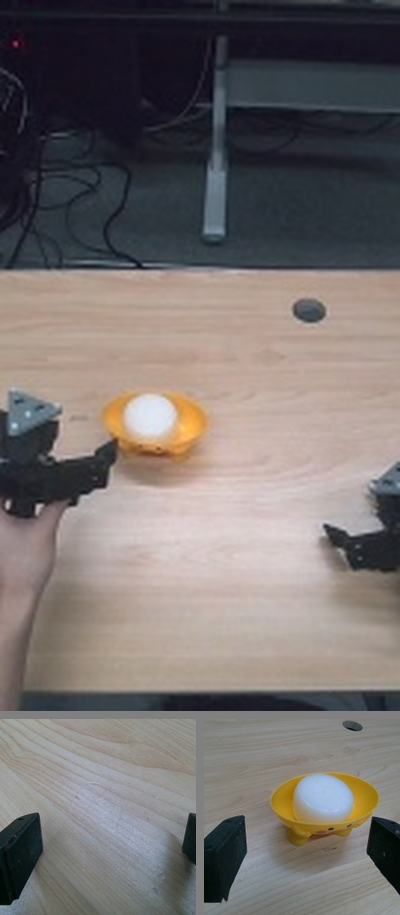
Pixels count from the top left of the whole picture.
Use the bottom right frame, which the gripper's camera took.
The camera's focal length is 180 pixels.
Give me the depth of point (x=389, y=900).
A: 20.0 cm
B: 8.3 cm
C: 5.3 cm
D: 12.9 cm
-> A
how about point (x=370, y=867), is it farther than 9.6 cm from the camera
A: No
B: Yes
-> B
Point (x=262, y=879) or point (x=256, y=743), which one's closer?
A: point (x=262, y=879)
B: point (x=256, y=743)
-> A
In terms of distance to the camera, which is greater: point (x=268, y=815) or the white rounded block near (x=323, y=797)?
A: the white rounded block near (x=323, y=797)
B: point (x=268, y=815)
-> B
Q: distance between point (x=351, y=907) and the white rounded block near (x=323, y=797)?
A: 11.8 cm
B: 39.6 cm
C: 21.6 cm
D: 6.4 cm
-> A
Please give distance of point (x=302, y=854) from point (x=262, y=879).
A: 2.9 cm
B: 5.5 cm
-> B
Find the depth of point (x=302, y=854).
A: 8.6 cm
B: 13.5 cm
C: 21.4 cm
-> C
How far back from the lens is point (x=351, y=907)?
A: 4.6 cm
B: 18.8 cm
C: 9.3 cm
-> B
